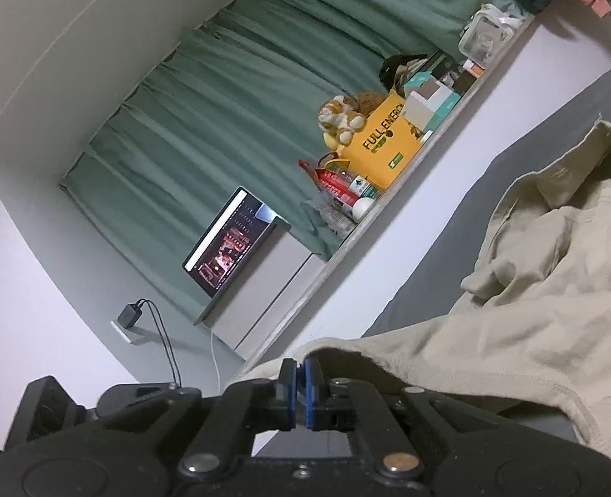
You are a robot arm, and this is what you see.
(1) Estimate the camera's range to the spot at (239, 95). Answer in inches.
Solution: About 60.4 inches
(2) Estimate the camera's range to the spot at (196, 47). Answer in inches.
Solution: About 61.0 inches
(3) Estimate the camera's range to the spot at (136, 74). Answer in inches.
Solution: About 58.8 inches
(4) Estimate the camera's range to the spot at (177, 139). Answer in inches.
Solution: About 58.2 inches
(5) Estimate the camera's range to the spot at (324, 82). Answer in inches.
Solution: About 59.4 inches
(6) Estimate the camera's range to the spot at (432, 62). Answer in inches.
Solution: About 51.0 inches
